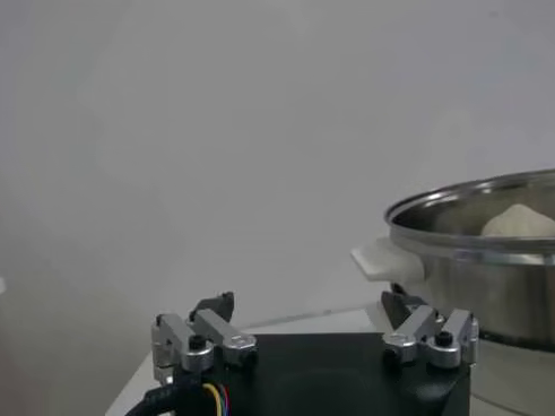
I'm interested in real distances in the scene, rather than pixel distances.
Point (83, 319) lies at a distance from point (103, 279) of about 9.1cm.
The distance between the lens and point (228, 42) is 62.0cm.
The distance of point (365, 251) from point (454, 98) is about 42.0cm.
In this image, the depth of point (103, 279) is roughly 69.5cm.
